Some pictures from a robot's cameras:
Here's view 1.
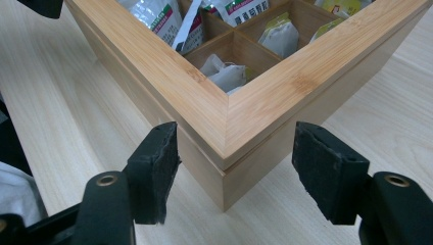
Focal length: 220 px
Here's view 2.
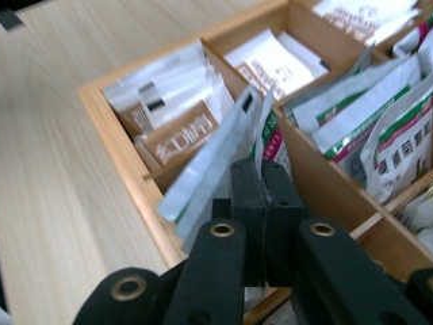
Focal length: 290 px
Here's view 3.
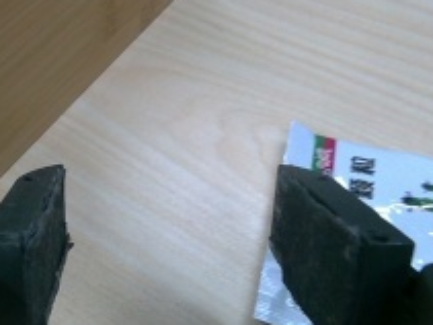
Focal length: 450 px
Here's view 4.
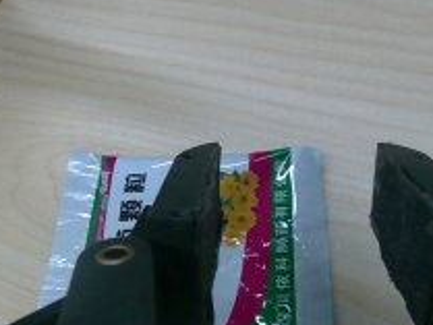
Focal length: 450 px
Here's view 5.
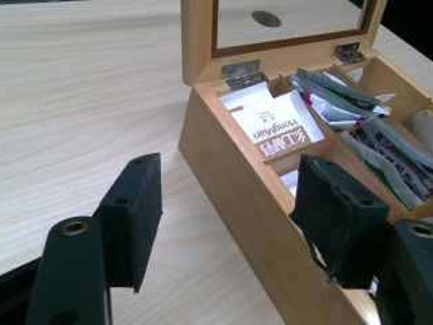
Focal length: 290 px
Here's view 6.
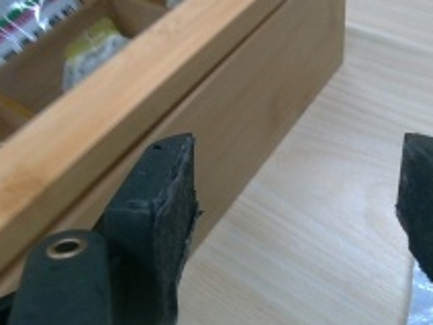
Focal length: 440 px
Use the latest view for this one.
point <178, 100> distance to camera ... 15.0 cm
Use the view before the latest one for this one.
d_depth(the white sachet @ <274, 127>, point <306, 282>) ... 5.0 cm
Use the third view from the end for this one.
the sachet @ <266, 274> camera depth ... 12.6 cm
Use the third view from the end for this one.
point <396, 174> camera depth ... 8.4 cm
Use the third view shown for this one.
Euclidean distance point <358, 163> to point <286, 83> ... 4.7 cm
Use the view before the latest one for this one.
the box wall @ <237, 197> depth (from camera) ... 20.7 cm
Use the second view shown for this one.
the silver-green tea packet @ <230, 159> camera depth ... 11.9 cm
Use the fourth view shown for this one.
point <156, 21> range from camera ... 18.7 cm
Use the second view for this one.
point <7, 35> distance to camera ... 34.8 cm
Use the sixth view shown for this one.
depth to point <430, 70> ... 23.7 cm
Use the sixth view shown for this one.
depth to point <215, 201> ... 19.6 cm
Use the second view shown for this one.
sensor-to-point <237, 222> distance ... 7.4 cm
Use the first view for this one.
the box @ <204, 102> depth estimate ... 10.3 cm
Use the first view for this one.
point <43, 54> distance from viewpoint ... 27.2 cm
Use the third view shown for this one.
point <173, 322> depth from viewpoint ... 12.7 cm
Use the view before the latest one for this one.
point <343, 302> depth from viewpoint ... 15.0 cm
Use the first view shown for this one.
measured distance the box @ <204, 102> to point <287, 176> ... 10.9 cm
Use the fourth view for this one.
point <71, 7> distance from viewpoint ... 19.7 cm
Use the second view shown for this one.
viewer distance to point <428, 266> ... 10.1 cm
